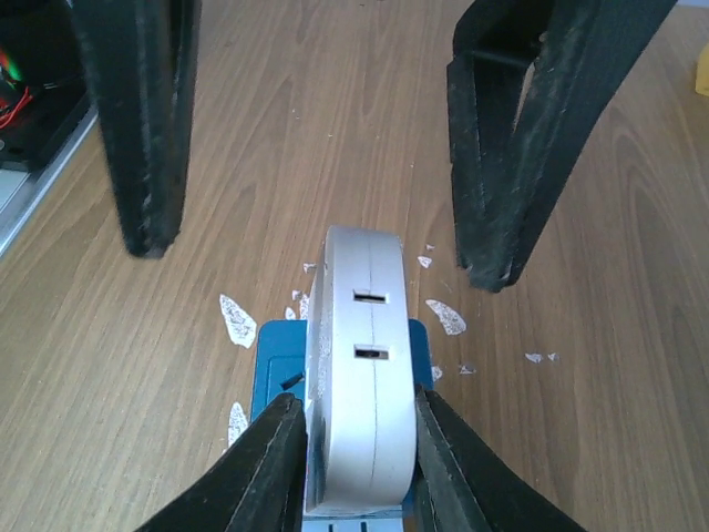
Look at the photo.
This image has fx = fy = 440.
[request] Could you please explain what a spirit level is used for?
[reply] A spirit level is used to check whether a surface is perfectly horizontal or vertical.
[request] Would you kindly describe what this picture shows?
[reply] A black gripper is positioned around a pale, rounded object with two small slots, which stands on a blue item on a wooden table with white fragments scattered around it.
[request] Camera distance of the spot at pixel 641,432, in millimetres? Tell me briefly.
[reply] The depth is 220 mm.
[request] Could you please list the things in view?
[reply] Gripper fingers, pale slotted object, blue item, white fragments, wooden table, red wires, part of a yellow object
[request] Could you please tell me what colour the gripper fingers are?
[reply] Black
